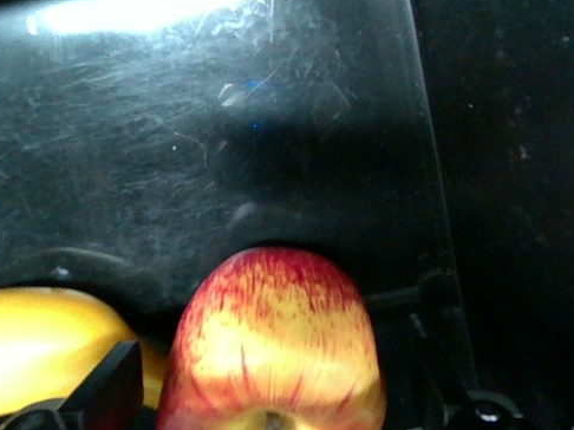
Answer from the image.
| closest to claw, the apple at <274, 372> or the banana at <10, 349> | apple |
